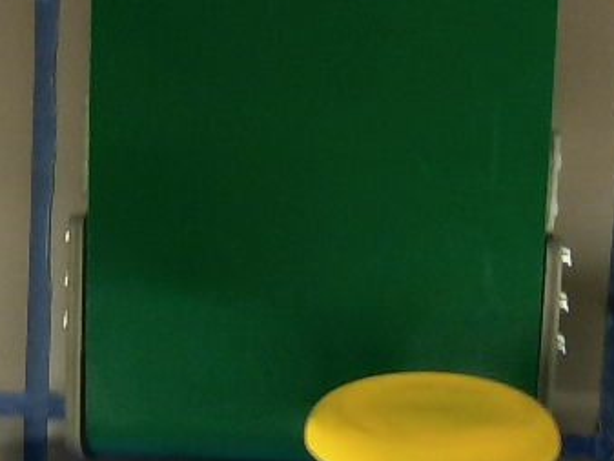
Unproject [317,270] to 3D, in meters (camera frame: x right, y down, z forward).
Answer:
(0.003, 0.012, 0.256)

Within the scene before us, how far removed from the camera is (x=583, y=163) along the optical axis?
0.32 m

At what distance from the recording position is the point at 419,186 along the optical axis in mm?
253

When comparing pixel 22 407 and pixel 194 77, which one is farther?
pixel 22 407

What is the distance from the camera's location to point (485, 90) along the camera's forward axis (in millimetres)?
250

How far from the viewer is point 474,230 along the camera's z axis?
25.1cm

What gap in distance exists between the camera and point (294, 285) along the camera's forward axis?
25.7 cm

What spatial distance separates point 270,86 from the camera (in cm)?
25.7

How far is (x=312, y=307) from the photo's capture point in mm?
257

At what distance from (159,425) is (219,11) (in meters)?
0.13

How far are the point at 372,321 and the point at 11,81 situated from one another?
0.18 meters

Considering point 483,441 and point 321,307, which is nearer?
point 483,441

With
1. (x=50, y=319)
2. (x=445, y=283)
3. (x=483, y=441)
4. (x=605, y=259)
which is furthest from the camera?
(x=50, y=319)

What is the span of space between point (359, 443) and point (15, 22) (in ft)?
0.82

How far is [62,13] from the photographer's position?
13.14 inches

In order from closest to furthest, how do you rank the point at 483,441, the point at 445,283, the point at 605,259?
the point at 483,441, the point at 445,283, the point at 605,259

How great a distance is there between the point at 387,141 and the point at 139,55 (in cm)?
7.9

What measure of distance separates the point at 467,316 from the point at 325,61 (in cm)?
8.8

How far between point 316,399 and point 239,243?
0.176ft

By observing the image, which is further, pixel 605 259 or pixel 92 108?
pixel 605 259

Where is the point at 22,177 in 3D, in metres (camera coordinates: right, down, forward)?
(-0.110, -0.020, 0.337)

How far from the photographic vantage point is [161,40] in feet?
0.85

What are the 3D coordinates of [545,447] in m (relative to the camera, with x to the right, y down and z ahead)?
(0.045, 0.041, 0.154)
